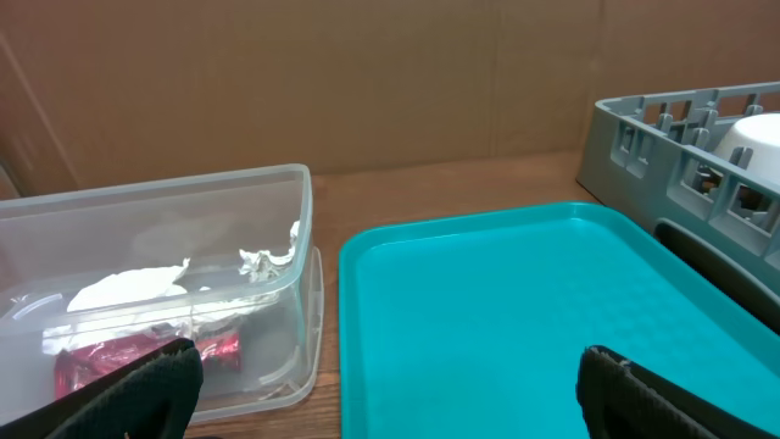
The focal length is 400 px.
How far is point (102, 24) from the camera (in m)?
0.498
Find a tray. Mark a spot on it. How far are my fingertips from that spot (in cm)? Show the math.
Where the fingertips would meet: at (387, 360), depth ≈ 9.5 cm
Tray: at (524, 318), depth ≈ 32.4 cm
Forward = object depth - fingertip depth = 32.4 - 9.5 = 22.9 cm
Right of the fingertips ≈ 11.0 cm
Down from the fingertips ≈ 4.7 cm
Distance = √(forward² + right² + down²) = √(22.9² + 11.0² + 4.7²) = 25.8 cm
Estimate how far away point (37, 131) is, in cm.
55.9
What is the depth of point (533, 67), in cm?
56.1
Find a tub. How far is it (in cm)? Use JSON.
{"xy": [183, 281], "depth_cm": 38.4}
